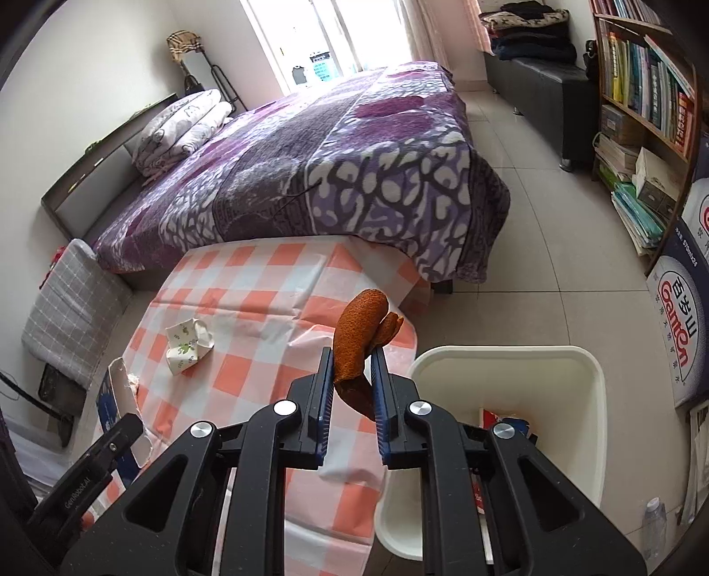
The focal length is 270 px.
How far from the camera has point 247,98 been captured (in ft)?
6.712

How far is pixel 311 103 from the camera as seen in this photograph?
929 mm

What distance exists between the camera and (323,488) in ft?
0.705

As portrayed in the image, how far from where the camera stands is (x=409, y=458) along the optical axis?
62 millimetres

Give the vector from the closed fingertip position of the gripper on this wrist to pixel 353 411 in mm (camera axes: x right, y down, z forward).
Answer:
(-2, 87, 130)

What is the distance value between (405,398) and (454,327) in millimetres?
520

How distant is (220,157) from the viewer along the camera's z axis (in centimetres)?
81.7

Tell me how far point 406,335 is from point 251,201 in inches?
15.63

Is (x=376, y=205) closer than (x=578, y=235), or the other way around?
(x=376, y=205)

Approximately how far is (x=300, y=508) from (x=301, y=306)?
25.3 centimetres

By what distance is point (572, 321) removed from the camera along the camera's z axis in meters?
0.465

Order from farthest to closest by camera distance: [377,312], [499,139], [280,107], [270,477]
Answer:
[280,107] > [499,139] > [377,312] > [270,477]

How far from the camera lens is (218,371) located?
34.5cm

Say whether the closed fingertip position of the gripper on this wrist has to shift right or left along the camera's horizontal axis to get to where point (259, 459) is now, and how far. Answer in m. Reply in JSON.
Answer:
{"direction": "left", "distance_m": 0.024}

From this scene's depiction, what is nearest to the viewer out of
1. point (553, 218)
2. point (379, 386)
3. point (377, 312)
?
point (379, 386)

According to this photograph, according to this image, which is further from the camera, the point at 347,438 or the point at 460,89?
the point at 460,89

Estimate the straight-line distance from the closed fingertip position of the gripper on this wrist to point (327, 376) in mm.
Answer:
36

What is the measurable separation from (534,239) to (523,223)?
0.070m

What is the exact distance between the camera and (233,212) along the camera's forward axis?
53.0 cm

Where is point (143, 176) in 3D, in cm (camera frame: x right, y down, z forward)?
(-156.0, -83.9, 144.1)

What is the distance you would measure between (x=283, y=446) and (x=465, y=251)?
1.416 ft

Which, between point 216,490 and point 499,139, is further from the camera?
point 499,139

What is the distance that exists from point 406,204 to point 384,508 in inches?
15.49

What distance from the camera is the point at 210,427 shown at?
0.203 ft

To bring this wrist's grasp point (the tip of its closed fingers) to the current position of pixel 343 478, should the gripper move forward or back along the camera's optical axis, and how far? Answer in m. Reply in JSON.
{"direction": "forward", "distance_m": 0.088}

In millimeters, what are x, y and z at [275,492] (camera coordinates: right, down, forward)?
(-17, 44, 45)

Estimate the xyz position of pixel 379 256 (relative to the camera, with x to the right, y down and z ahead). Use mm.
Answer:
(45, -58, 484)
